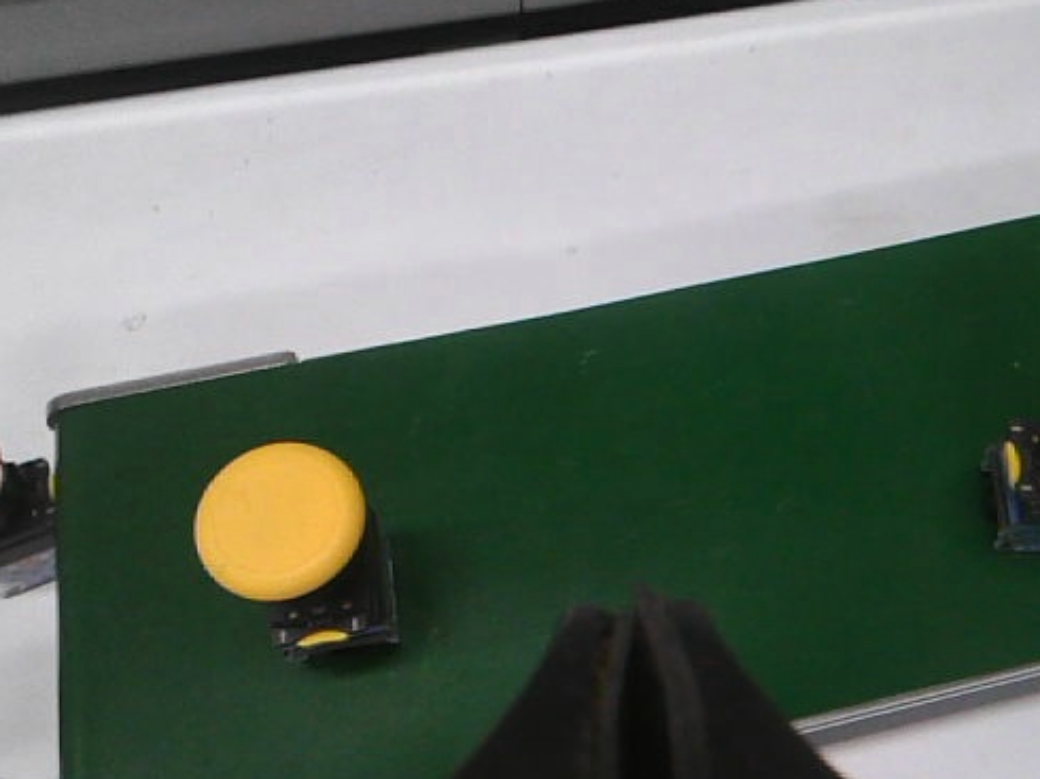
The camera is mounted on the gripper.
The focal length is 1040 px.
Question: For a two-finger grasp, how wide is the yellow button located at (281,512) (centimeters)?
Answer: Approximately 4.0 centimeters

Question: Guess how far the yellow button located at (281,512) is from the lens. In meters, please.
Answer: Approximately 0.256 meters

